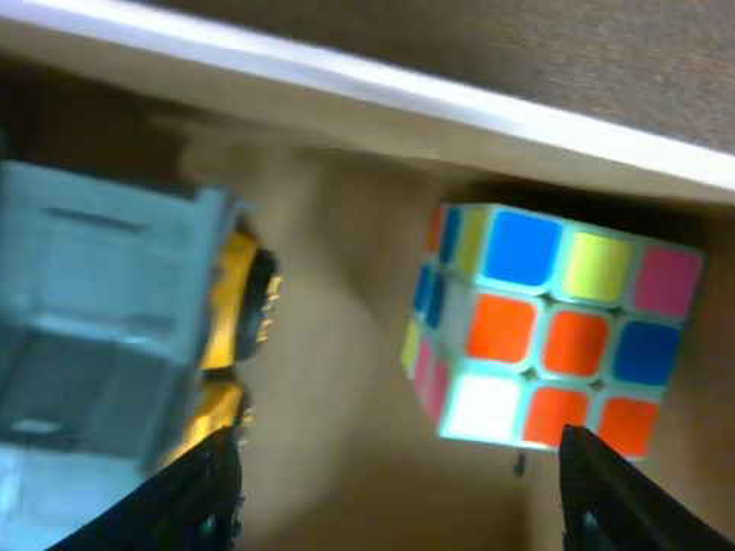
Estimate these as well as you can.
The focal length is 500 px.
**please estimate depth for the cube at (552, 331)
Answer unknown if you can't see it.**
11.5 cm

**Give a pixel on the toy truck, and its distance along the optical axis in centimetres. Answer unknown if you can't see it.**
(69, 352), 9.7 cm

